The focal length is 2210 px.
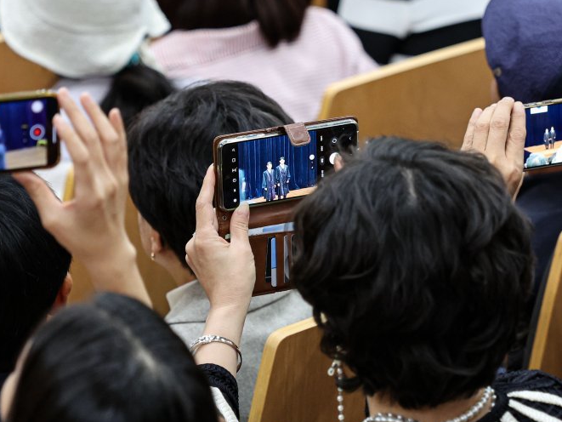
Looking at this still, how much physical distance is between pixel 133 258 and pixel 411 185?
1.39 feet

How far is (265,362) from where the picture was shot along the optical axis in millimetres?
3201

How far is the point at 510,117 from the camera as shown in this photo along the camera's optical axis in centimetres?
328

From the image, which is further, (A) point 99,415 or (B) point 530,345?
(B) point 530,345

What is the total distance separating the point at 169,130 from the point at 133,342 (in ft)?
4.99

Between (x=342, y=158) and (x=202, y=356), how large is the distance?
1.03 feet

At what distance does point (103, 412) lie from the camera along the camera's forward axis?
6.39 feet

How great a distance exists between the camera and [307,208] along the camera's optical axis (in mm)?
2526

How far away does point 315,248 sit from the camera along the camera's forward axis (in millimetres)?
2458

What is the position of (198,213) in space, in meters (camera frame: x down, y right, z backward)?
(0.00, -0.11, -3.08)

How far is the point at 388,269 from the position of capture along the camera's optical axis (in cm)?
237

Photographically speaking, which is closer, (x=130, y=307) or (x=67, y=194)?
(x=130, y=307)

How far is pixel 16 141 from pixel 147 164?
0.81 metres

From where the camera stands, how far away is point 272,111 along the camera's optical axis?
3684 millimetres

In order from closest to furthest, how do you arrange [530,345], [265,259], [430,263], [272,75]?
[430,263]
[265,259]
[530,345]
[272,75]

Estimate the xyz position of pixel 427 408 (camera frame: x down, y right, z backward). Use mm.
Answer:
(223, 165, -2490)

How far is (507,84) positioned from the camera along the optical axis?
4.24 meters

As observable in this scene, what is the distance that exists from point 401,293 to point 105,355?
1.48 feet

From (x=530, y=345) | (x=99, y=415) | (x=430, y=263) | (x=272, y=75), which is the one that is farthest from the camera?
(x=272, y=75)

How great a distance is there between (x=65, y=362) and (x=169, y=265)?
1709mm

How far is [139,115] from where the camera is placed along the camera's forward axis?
12.3 feet

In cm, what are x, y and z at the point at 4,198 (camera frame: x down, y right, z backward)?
(-2, -39, -315)

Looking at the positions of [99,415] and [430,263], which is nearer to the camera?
[99,415]
